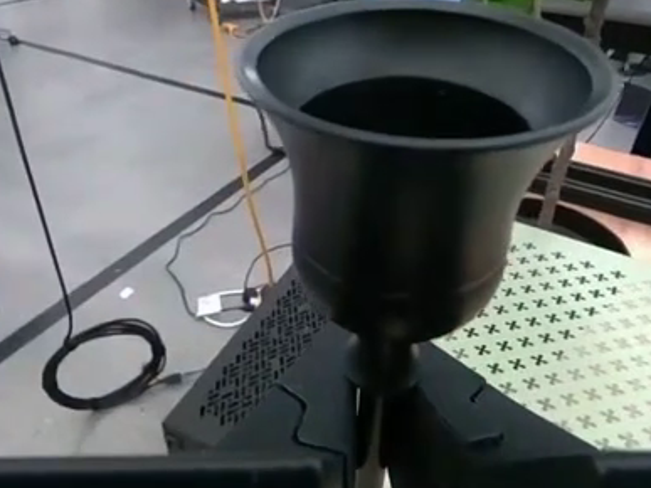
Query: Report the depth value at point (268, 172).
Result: The depth is 2.33 metres.
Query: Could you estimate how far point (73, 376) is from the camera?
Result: It's 1.40 metres away.
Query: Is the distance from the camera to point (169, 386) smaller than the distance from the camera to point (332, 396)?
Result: no
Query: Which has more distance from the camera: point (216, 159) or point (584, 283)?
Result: The farther one is point (216, 159).
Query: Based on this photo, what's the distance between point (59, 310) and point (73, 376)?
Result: Best guess: 0.31 metres.
